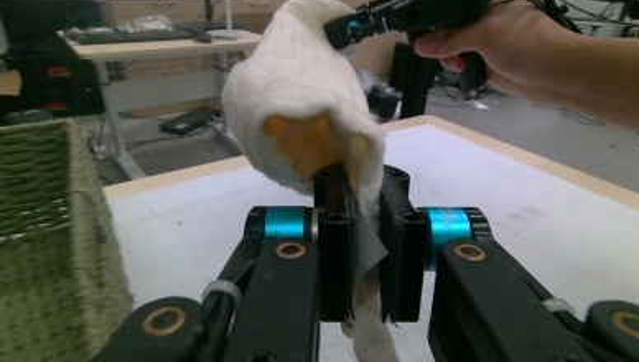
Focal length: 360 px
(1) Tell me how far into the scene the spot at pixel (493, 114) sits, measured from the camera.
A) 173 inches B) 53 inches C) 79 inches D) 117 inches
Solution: D)
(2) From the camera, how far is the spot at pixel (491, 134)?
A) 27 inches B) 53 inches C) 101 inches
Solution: C)
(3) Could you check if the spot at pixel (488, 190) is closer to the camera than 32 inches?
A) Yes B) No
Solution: A)
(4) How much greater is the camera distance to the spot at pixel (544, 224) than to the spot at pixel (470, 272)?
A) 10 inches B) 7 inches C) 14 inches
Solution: C)
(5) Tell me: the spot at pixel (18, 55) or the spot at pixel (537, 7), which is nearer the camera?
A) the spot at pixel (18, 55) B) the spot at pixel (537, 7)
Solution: B)
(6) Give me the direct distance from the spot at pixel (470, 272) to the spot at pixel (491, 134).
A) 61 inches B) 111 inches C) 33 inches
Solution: B)
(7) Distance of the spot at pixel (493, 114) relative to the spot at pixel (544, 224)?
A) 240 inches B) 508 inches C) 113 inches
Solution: C)
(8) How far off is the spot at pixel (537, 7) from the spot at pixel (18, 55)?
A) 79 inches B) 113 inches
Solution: B)
